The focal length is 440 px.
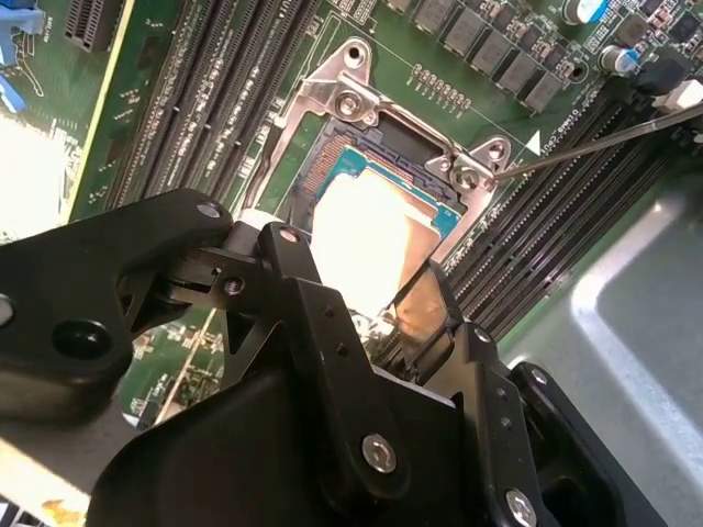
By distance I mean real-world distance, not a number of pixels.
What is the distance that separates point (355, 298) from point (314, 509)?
91mm

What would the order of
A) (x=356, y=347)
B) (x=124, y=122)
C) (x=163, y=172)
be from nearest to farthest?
(x=356, y=347) < (x=124, y=122) < (x=163, y=172)

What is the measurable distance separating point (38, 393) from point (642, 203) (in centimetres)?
18.1

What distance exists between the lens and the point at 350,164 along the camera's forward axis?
140 mm

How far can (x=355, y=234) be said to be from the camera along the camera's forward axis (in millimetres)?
144

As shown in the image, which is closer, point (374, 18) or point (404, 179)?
point (374, 18)

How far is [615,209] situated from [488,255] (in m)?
0.05

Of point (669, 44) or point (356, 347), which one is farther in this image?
point (669, 44)

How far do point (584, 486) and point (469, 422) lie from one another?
2.8 centimetres

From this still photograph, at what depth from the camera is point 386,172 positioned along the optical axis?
0.463 feet

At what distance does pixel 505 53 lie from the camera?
126 millimetres

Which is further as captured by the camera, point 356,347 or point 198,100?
point 198,100

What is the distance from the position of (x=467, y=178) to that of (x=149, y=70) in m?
0.10

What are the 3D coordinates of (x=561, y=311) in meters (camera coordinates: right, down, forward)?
(0.085, 0.020, 0.174)

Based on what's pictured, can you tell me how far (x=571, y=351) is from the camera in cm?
16.3

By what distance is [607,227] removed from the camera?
160 mm

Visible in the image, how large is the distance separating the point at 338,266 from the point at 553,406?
75mm

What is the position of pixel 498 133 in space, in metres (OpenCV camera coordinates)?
(0.048, -0.042, 0.142)

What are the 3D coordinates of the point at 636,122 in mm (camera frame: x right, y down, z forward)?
(91, -45, 137)

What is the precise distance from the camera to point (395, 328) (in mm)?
179

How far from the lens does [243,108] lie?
134 millimetres

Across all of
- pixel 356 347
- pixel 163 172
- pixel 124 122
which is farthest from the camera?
pixel 163 172

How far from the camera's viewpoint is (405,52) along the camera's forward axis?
129mm
